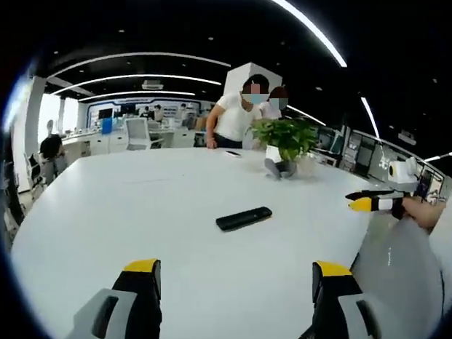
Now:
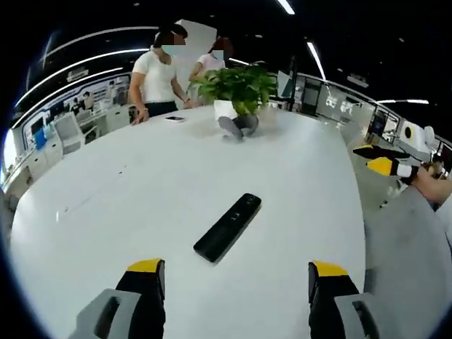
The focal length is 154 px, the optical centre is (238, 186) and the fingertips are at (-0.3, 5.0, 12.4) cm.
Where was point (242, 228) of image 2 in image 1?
[251, 222]
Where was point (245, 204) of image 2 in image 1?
[261, 212]
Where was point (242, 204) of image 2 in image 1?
[258, 211]
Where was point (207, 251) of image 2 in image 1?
[223, 227]
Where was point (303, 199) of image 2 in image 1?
[307, 223]
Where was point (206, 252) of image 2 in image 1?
[222, 226]
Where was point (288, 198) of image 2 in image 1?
[295, 219]
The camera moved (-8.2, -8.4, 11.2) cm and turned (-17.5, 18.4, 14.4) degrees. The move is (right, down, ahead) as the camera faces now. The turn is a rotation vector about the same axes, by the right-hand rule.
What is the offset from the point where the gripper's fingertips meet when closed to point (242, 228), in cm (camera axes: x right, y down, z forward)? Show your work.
Match in image 1: (251, 222)
Lens distortion: small
Corrected for the turn = (251, 222) rotated by (17.5, -18.4, -14.4) degrees = (204, 177)
Shift in y = 177 - 228 = -51 px
Pixels from centre = 177 - 186 = -9 px
Depth = (focal length * move down - pixels from centre * move ahead) / shift = (154 * (-8.4) - (-9) * 11.2) / (-51) = (-1293.6 - (-100.8)) / (-51) = -1192.8 / (-51) = 23.4 cm
Right of the camera ~ 0.5 cm
Down from the camera ~ 6.5 cm
From the fingertips = (right, down, depth) - fingertips = (0.5, 6.5, 23.4) - (-0.3, 5.0, 12.4) = (0.8, 1.5, 11.0) cm
Between the fingers? no
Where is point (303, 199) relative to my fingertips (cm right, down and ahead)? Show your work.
Match in image 1: (307, 223)
Lens distortion: too large to triangulate
Depth ~ 32.0 cm
Right of the camera ~ 14.3 cm
Down from the camera ~ 3.0 cm
From the fingertips = (right, down, depth) - fingertips = (14.3, 3.0, 32.0) - (-0.3, 5.0, 12.4) = (14.6, -2.0, 19.6) cm
Between the fingers? no
